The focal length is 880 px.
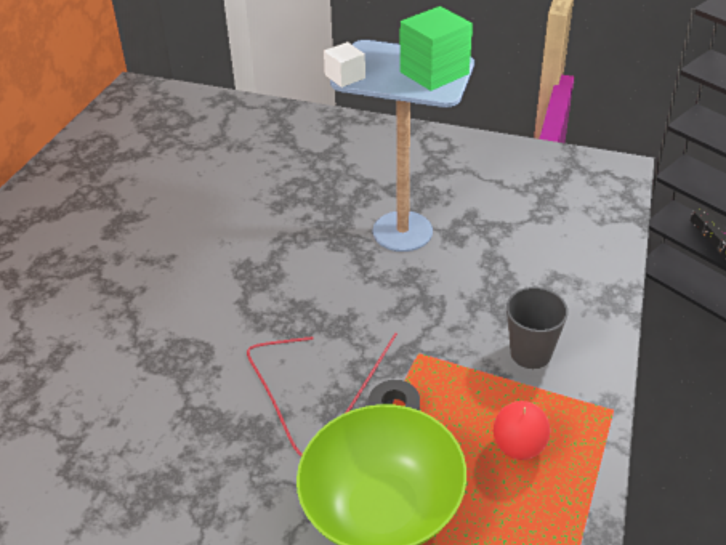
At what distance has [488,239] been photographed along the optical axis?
4.496ft

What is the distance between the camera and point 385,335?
123.2 centimetres

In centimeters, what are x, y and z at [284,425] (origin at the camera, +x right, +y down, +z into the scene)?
(-9.4, 18.7, 112.5)

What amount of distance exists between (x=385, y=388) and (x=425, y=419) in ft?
0.327

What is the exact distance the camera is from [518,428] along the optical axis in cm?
103.8

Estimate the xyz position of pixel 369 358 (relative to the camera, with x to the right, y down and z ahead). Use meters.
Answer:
(0.010, 0.114, 1.203)

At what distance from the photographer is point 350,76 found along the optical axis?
1150mm

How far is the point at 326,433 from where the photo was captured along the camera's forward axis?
1051 mm

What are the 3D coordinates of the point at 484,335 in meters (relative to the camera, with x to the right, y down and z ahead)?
(0.169, 0.088, 1.225)

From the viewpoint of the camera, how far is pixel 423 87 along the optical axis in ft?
3.777

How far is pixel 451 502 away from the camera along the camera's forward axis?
100.0 centimetres

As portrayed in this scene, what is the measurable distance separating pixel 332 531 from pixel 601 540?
11.81 inches

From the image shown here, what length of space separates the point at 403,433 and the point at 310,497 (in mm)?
134

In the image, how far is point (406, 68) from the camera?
1164mm

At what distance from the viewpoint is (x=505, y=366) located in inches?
46.60

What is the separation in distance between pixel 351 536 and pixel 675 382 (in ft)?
4.894
